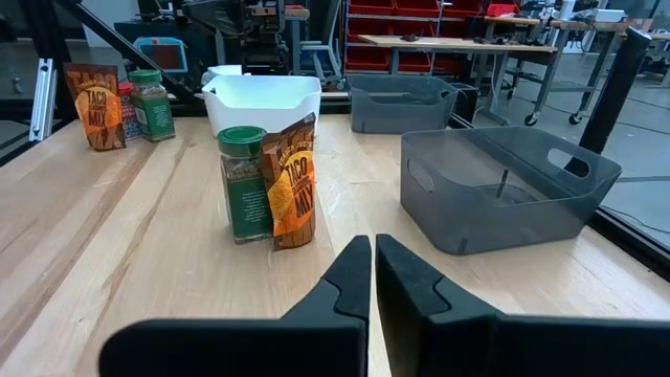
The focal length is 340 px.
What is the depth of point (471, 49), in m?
3.301
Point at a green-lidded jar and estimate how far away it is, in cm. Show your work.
Position in the image: (249, 215)
Edges: (240, 126), (250, 239)
Apparent span = sqrt((250 - 240)^2 + (239 - 126)^2) = 113 px
Real span ≈ 11.1 cm
Depth = focal length * real span / apparent span = 340 * 11.1 / 113 = 33.4 cm
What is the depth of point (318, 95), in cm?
55.1
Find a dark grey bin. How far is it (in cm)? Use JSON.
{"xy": [489, 199], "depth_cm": 28.8}
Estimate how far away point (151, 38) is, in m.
2.460
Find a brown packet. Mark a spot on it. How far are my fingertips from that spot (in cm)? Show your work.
Where the fingertips would meet: pixel (369, 246), depth ≈ 10.9 cm
Brown packet: pixel (91, 79), depth ≈ 49.3 cm
Ahead = object depth - fingertip depth = 49.3 - 10.9 = 38.4 cm
Right of the fingertips ≈ -37.0 cm
Down from the fingertips ≈ -18.0 cm
Straight-line distance = sqrt(ahead^2 + right^2 + down^2) = sqrt(38.4^2 + (-37.0)^2 + (-18.0)^2) = 56.3 cm
